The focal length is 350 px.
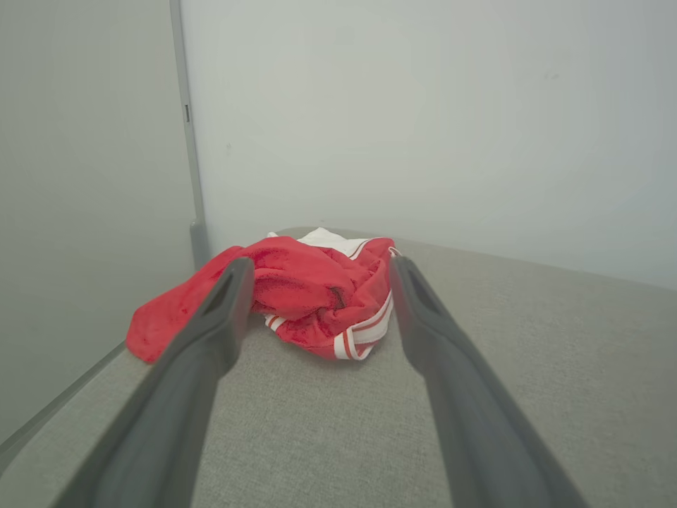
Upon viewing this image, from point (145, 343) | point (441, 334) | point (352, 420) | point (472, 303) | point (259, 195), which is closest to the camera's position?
point (441, 334)

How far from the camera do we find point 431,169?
659 millimetres

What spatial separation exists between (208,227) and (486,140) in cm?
70.3

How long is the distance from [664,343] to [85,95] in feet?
2.818

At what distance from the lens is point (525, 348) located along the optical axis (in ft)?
1.059

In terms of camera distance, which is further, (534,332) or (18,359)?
(18,359)

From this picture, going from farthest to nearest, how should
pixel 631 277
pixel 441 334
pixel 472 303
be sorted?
1. pixel 631 277
2. pixel 472 303
3. pixel 441 334

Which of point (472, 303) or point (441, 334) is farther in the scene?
point (472, 303)

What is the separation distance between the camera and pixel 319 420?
0.262 m

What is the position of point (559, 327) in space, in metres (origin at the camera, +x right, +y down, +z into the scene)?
(0.224, 0.075, 0.350)

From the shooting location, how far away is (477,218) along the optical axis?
66.8 cm

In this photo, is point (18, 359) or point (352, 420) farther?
point (18, 359)

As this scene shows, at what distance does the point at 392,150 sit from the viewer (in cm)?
66.8

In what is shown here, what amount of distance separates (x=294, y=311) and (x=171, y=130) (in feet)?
2.106

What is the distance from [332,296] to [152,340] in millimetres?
188

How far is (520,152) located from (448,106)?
149 mm

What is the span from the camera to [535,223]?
0.636 metres

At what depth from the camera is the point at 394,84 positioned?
2.017ft

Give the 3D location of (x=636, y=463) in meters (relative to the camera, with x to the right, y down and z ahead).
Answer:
(0.204, 0.144, 0.229)

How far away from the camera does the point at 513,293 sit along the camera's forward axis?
1.325ft

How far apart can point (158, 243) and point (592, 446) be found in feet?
2.686

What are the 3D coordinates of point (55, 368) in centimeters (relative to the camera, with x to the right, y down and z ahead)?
(-51.4, 20.9, 60.3)

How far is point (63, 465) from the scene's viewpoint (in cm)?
23.1
